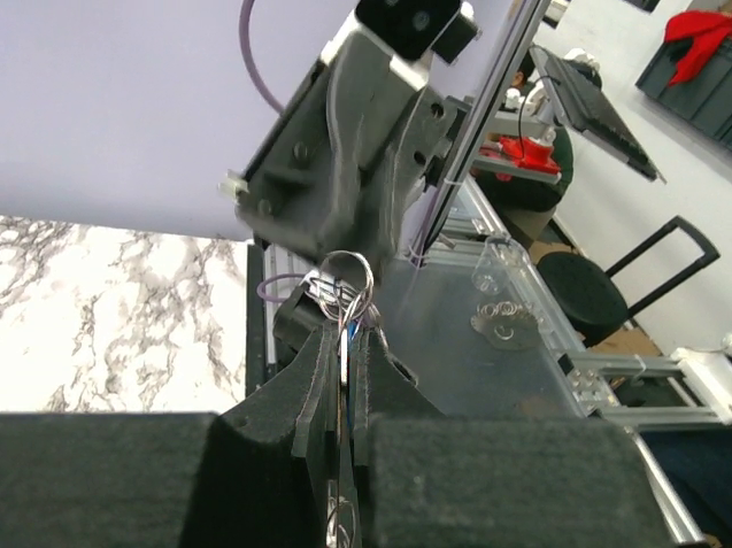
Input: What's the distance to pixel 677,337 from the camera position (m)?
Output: 2.223 m
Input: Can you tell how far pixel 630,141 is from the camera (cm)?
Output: 63.8 cm
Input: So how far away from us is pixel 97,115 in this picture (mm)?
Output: 637 mm
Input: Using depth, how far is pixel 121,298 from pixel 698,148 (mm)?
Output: 2580 mm
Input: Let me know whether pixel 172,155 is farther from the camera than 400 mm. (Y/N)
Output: Y
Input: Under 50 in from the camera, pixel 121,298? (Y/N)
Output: Y
